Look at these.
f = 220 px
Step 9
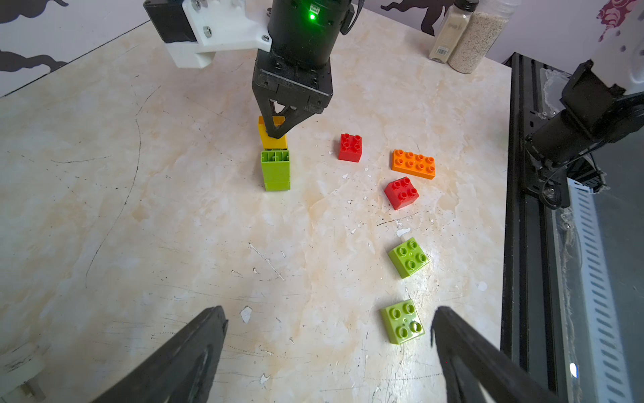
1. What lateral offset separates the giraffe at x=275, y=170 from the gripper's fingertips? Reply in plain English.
Should be 6 centimetres to the left.
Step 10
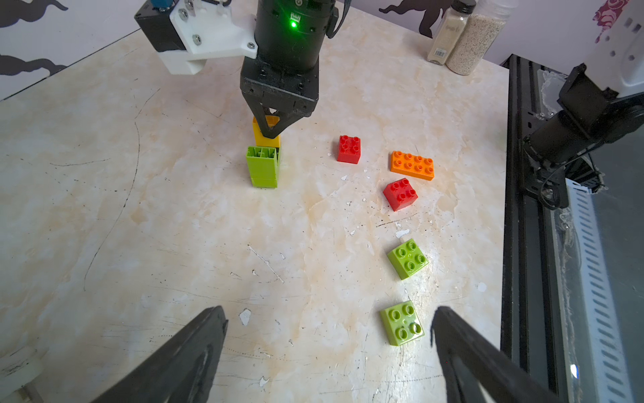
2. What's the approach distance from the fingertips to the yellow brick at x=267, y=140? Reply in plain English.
23 centimetres along the approach axis.
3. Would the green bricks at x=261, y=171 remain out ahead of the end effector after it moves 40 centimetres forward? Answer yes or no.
No
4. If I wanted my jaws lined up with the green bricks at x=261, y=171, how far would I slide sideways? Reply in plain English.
Estimate: 8 centimetres to the left.
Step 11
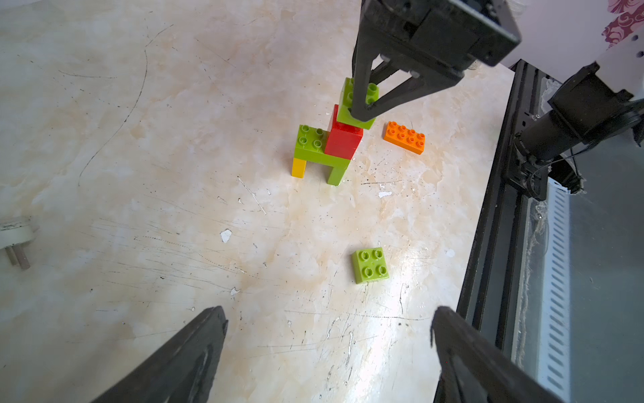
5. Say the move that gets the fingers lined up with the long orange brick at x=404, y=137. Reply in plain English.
You'd go 12 centimetres to the right and 0 centimetres up.
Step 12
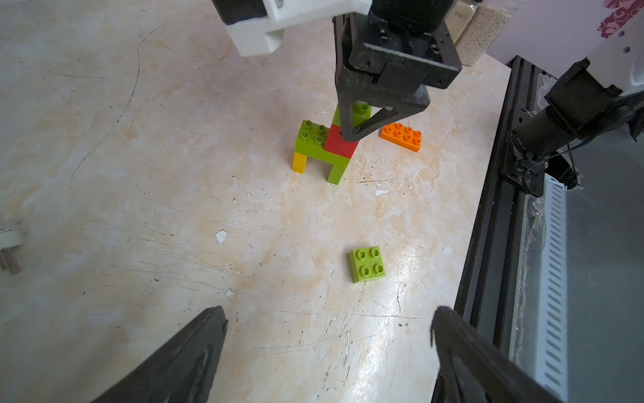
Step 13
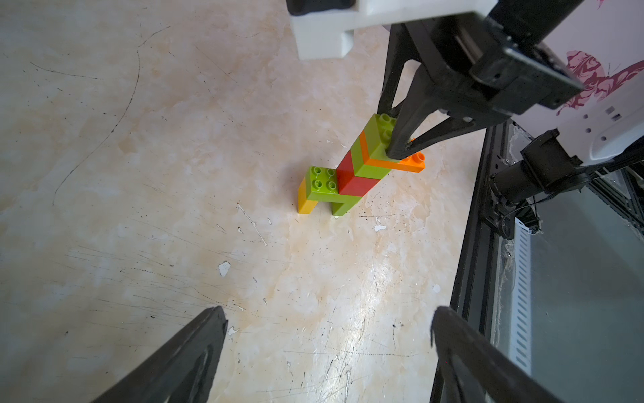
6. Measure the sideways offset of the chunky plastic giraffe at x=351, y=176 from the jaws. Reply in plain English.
About 3 centimetres to the right.
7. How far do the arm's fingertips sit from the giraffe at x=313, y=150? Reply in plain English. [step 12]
The gap is 18 centimetres.
